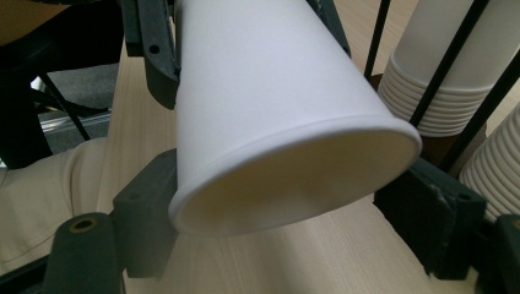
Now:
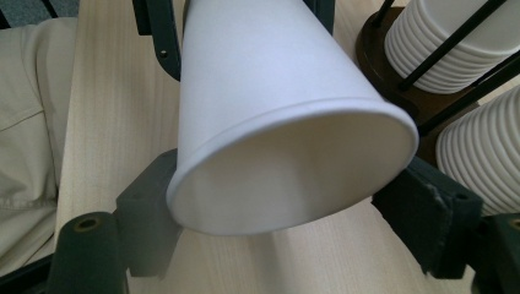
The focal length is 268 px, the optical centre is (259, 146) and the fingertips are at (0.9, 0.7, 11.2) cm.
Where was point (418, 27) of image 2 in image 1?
[401, 84]
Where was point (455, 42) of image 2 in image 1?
[436, 87]
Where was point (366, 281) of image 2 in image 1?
out of view
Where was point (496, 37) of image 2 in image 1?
[471, 76]
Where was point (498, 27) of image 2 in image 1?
[469, 68]
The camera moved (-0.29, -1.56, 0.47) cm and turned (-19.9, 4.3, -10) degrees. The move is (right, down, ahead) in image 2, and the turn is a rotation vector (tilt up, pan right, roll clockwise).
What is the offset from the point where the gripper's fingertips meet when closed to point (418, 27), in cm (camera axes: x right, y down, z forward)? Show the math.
Match in image 1: (401, 84)
Lens distortion: small
With the camera's turn undone = (401, 84) rotated by (19.9, -4.3, 10) degrees = (411, 7)
Disparity in y = 7 − 27 = -20 px
Pixels from centre = 7 − 146 = -139 px
Depth = (focal length × move down − pixels from centre × move ahead) ÷ disparity = (268 × (-1.56) − (-139) × 0.47) ÷ (-20) = (-418.08 − (-65.33)) ÷ (-20) = -352.75 ÷ (-20) = 17.6 cm
Right of the camera ≈ 10.6 cm
Down from the camera ≈ -7.9 cm
From the fingertips = (right, down, depth) − fingertips = (10.6, -7.9, 17.6) − (0.9, 0.7, 11.2) = (9.7, -8.6, 6.4) cm
If I closed now, would that point be between the fingertips? no
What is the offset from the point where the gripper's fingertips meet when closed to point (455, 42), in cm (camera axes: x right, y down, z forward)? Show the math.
Match in image 1: (436, 87)
Lens distortion: small
With the camera's turn undone = (436, 87) rotated by (19.9, -4.3, 10) degrees = (445, 18)
Disparity in y = 18 − 42 = -24 px
Pixels from centre = 18 − 146 = -128 px
Depth = (focal length × move down − pixels from centre × move ahead) ÷ disparity = (268 × (-1.56) − (-128) × 0.47) ÷ (-24) = (-418.08 − (-60.16)) ÷ (-24) = -357.92 ÷ (-24) = 14.9 cm
Right of the camera ≈ 11.0 cm
Down from the camera ≈ -5.9 cm
From the fingertips = (right, down, depth) − fingertips = (11.0, -5.9, 14.9) − (0.9, 0.7, 11.2) = (10.1, -6.6, 3.7) cm
If I closed now, would that point be between the fingertips? no
